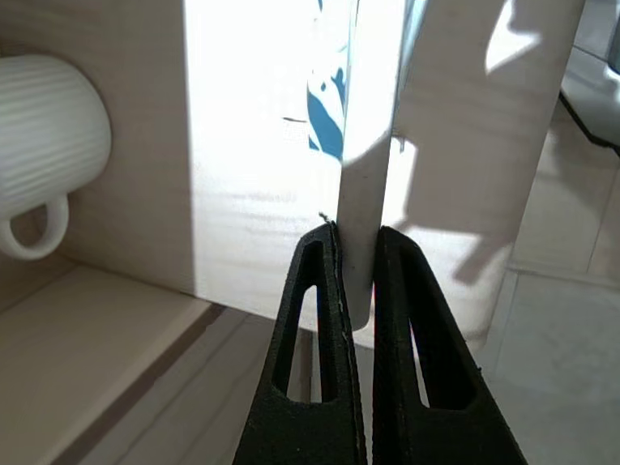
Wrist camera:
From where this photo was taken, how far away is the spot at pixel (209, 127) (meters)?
The camera is 0.342 meters from the spot at pixel (209, 127).

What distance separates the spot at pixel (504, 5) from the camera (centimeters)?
About 25.7 centimeters.

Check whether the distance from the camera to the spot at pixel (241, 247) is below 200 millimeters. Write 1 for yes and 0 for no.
0

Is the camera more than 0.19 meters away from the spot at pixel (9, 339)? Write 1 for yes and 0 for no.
1

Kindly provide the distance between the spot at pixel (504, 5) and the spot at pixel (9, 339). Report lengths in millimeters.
My estimate is 369 millimeters.

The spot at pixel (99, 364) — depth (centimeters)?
Depth: 34.6 centimeters.

